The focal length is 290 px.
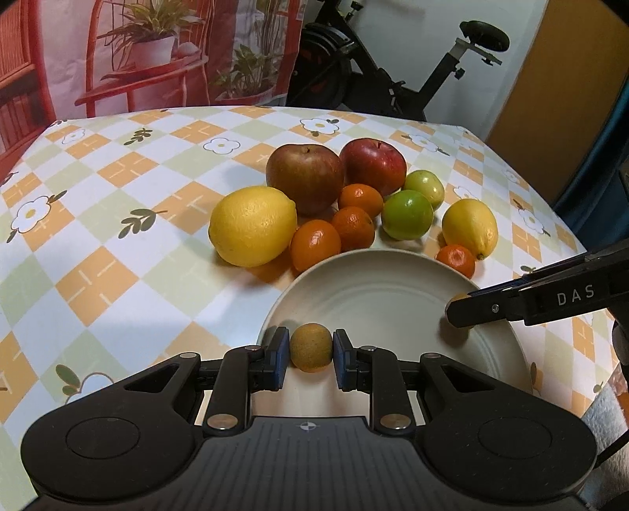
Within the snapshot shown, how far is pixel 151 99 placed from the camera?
0.665 meters

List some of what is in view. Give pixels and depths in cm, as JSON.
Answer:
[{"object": "white plate", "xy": [377, 291], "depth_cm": 21.5}, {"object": "small yellow-brown fruit", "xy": [310, 352], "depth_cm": 14.1}, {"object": "checkered desk", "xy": [118, 243], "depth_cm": 20.5}]

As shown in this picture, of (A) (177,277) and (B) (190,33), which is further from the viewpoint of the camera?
(B) (190,33)

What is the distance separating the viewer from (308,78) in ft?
3.934

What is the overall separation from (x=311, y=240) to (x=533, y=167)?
91.7cm

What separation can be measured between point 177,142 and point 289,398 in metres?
0.312

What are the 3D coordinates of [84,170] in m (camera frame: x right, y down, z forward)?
(-0.261, -0.110, 0.254)

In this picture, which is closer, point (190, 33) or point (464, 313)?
point (464, 313)

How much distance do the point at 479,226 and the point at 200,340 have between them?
0.806 feet

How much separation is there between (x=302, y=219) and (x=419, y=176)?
13.0 centimetres

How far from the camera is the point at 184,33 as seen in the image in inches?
23.48

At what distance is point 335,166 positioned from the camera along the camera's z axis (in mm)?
236

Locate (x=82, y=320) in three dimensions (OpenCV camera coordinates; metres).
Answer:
(-0.160, 0.038, 0.159)

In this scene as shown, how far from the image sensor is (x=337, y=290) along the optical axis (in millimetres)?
203

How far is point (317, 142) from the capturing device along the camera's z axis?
362mm

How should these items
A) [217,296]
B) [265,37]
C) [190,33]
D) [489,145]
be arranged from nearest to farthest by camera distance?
[217,296]
[190,33]
[489,145]
[265,37]

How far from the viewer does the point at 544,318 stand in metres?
0.110

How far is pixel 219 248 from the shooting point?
19.0 cm
